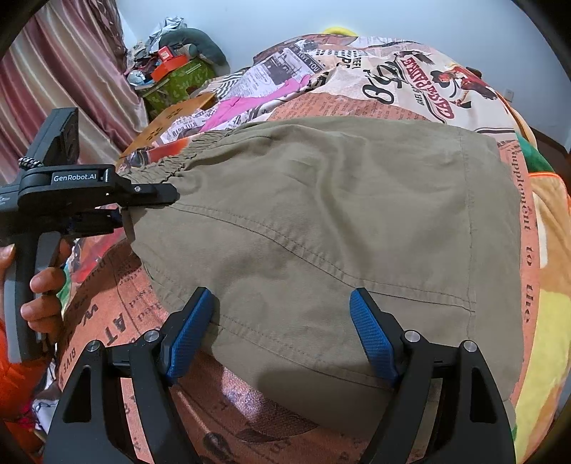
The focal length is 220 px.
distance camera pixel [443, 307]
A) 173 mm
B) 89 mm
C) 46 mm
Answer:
B
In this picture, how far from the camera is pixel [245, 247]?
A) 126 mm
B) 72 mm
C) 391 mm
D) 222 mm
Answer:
A
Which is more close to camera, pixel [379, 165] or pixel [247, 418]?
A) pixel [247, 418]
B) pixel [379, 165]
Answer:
A
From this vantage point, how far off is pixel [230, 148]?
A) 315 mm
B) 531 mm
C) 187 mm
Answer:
C
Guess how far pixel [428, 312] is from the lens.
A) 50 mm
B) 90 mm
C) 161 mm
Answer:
B
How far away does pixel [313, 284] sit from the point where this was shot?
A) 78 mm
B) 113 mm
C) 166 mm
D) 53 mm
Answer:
B
